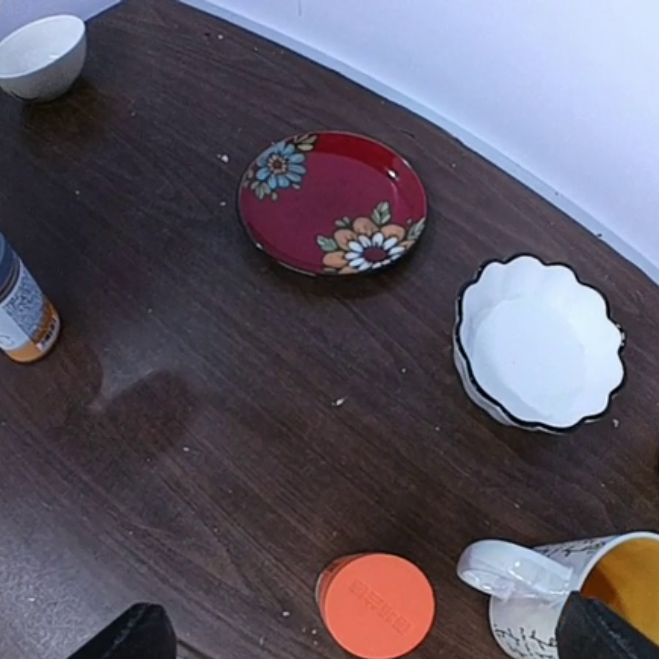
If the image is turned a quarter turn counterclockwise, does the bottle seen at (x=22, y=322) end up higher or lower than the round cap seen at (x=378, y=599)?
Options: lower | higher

lower

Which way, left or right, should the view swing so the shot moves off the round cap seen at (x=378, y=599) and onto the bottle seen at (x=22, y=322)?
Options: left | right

left

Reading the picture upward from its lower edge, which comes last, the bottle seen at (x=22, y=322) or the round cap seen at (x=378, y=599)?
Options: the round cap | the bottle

the bottle

